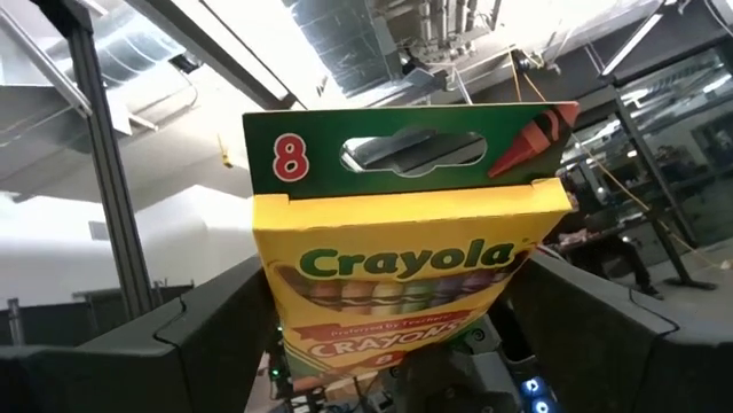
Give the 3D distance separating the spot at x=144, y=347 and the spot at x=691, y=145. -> About 5.203 m.
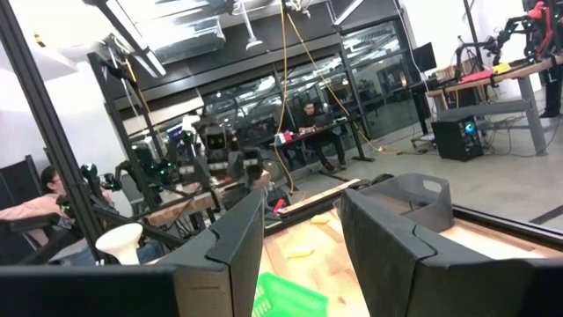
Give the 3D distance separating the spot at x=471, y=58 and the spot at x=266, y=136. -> About 2.891 m.
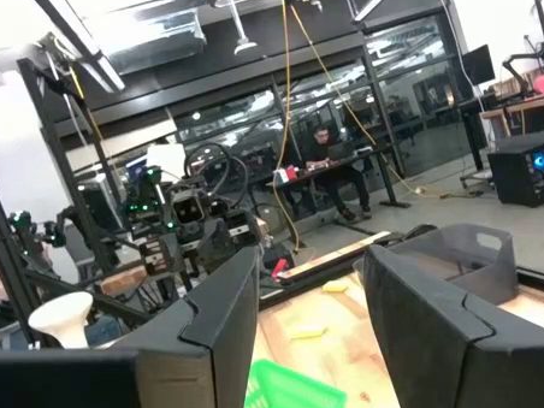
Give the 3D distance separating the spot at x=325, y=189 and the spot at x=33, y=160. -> About 2.942 m.
